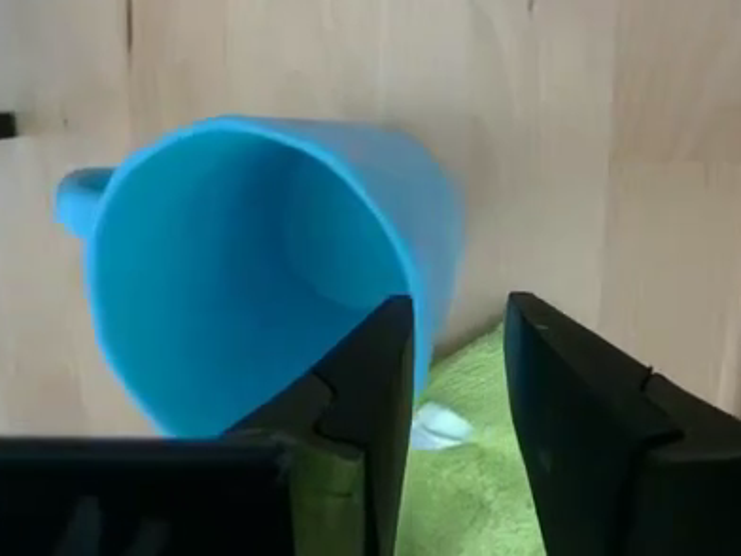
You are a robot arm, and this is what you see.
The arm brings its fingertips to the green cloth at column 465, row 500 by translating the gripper 1 in right, 5 in down and 3 in forward.
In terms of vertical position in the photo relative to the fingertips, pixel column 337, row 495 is further down.
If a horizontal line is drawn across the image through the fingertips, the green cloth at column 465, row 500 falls below it.
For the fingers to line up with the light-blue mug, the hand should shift 2 in left.
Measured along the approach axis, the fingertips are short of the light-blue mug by 4 in.
